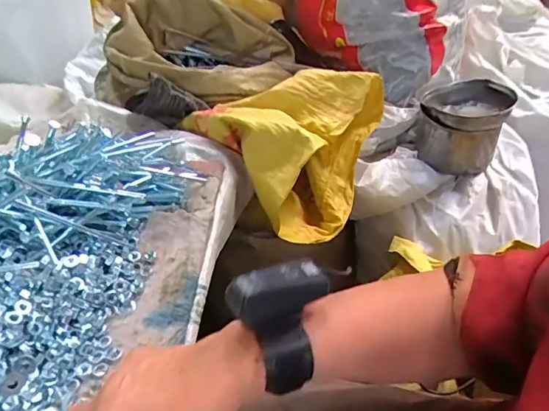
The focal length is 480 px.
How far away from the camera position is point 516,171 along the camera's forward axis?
32.91 inches

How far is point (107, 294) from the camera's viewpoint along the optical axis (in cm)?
47.4

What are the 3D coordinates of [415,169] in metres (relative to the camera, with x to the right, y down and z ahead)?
(0.235, -0.060, 0.801)

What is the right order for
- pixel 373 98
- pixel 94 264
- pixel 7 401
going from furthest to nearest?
pixel 373 98 → pixel 94 264 → pixel 7 401

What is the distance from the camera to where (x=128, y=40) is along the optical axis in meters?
0.791

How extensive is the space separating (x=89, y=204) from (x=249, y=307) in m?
0.269

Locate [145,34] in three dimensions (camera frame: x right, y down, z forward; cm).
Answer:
(-21.5, -28.7, 80.9)

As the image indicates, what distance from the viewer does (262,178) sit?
622mm

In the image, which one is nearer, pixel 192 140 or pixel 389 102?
pixel 192 140

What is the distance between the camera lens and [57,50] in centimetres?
121.4

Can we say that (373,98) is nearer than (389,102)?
Yes

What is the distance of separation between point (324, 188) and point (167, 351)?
41.9cm

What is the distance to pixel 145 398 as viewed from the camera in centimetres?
31.6

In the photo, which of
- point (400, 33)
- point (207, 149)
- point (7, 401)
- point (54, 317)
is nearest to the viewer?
point (7, 401)

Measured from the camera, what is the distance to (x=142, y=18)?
813 millimetres

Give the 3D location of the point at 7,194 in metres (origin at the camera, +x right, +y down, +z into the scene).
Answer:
(-0.265, -0.011, 0.482)

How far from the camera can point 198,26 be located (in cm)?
80.9

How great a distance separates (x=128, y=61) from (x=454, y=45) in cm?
62.1

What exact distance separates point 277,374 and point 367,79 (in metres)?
0.484

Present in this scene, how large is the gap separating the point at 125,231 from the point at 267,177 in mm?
187

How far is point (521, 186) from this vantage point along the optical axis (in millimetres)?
805

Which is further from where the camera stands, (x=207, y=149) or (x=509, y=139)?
(x=509, y=139)

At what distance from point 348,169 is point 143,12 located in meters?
0.428
